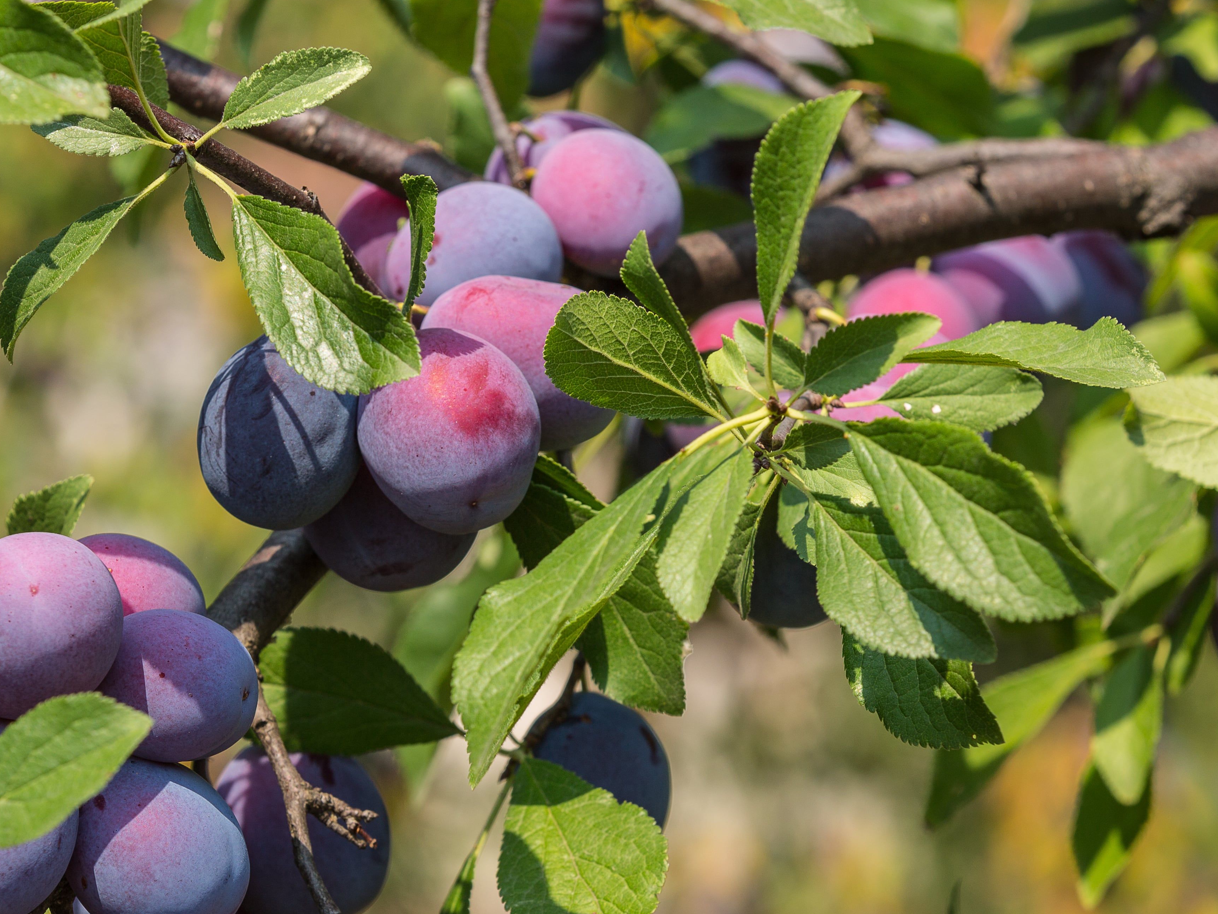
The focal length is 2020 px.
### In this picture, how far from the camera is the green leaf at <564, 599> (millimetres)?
405

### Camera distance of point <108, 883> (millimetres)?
418

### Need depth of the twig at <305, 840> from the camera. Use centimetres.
43.3

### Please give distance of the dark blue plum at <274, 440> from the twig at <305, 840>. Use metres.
0.090

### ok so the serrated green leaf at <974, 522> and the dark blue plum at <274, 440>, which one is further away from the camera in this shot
dark blue plum

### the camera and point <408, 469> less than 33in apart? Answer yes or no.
yes

